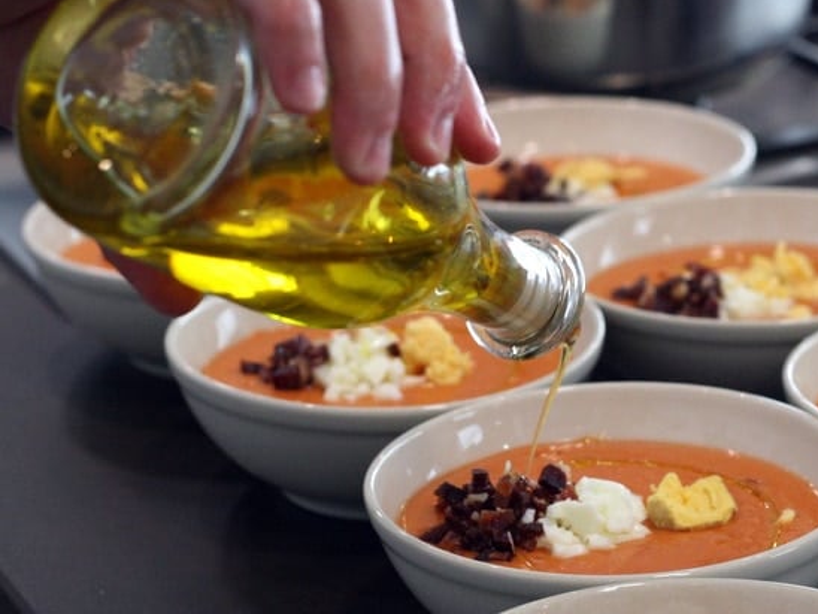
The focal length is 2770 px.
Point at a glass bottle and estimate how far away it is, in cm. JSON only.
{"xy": [258, 177], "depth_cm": 72.0}
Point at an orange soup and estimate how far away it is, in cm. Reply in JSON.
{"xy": [642, 477], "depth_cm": 90.1}
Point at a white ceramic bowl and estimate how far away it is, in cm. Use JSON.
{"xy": [303, 429], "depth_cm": 88.6}
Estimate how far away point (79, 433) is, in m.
0.983
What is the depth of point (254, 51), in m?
0.702
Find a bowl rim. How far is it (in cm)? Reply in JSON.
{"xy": [556, 578], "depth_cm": 77.9}
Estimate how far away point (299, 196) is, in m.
0.735
